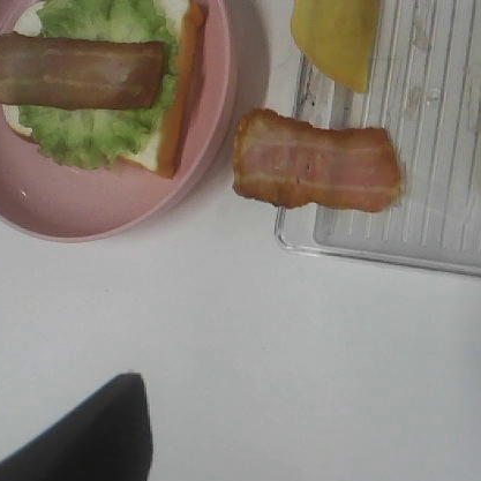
Suppose a sheet of paper hides the photo's right half. Would most of the plate @ (51,201) be hidden?
No
In the camera view, which side of the sandwich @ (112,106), left or right, faces toward the gripper?
Right
In which direction, rightward or leftward from the camera, would a sideways sweep of the bacon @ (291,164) bring it into contact with the sandwich?
Leftward
